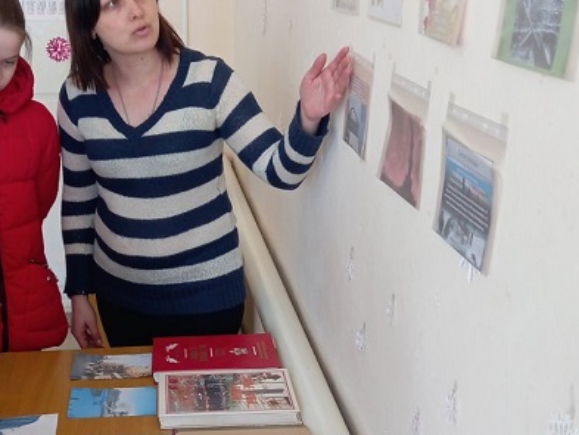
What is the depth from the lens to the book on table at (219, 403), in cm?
160.5
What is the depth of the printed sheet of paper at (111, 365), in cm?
181.2
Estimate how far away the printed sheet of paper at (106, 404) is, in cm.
166.9
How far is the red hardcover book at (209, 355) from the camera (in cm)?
178.9
